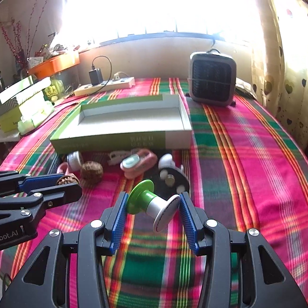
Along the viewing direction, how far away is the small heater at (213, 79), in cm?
28.6

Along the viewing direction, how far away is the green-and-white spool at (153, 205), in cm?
10.0

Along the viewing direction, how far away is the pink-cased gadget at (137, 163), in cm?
17.9

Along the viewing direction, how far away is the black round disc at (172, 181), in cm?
14.7

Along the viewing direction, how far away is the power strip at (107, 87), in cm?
49.2

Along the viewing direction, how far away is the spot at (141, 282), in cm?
9.1

